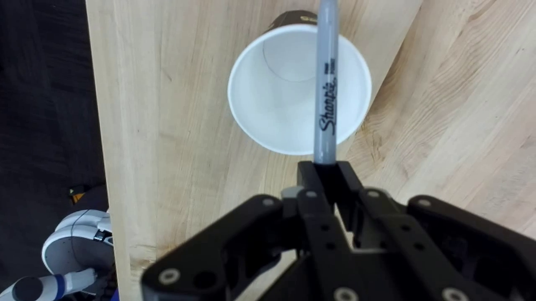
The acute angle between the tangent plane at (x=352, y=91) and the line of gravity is 37 deg.
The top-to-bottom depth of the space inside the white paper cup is 11 cm.
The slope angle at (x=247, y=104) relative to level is 85 deg.
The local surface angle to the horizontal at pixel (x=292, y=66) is 3 deg.
